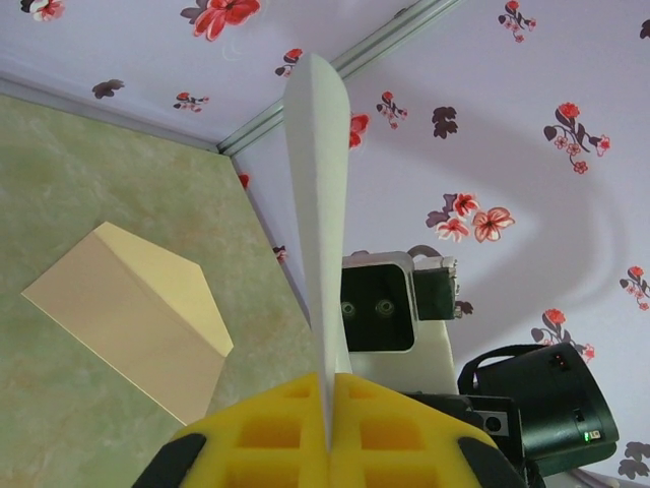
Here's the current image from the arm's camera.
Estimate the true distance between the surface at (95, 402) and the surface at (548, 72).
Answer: 774 mm
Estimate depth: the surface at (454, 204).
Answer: 715 mm
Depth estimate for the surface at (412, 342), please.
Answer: 182 mm
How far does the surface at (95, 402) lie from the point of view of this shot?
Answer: 347 mm
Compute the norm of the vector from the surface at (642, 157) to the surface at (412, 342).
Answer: 659 mm
